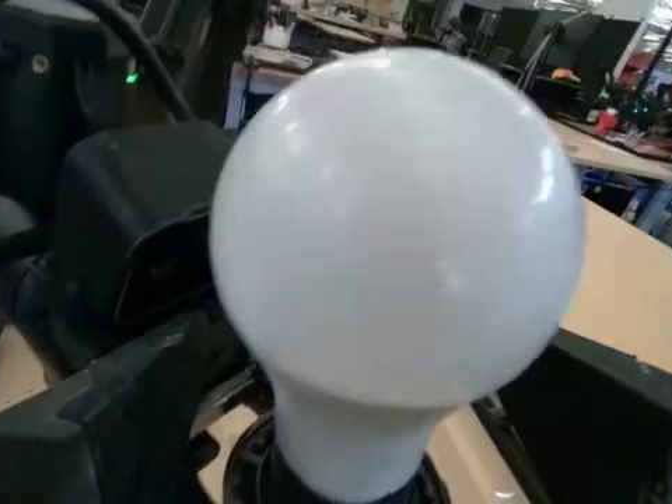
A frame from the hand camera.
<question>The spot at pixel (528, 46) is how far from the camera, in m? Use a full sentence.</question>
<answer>The spot at pixel (528, 46) lies at roughly 3.601m from the camera.</answer>
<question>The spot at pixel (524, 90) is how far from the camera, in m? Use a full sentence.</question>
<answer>The spot at pixel (524, 90) lies at roughly 3.450m from the camera.</answer>
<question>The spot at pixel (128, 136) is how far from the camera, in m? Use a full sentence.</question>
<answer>The spot at pixel (128, 136) lies at roughly 0.108m from the camera.</answer>
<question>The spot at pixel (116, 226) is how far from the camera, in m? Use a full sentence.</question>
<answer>The spot at pixel (116, 226) lies at roughly 0.094m from the camera.</answer>
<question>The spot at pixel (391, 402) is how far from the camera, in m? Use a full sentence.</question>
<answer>The spot at pixel (391, 402) lies at roughly 0.063m from the camera.</answer>
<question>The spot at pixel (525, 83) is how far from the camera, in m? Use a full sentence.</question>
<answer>The spot at pixel (525, 83) lies at roughly 3.435m from the camera.</answer>
